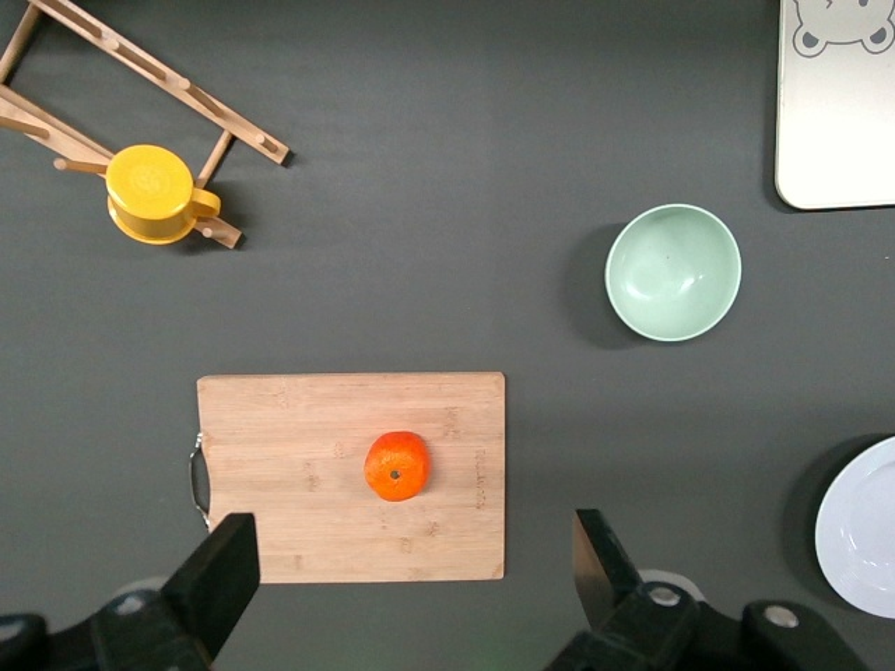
The orange lies to the gripper's left.
In the pointing direction, the distance still to close between the jaws and the orange is 36.9 cm.
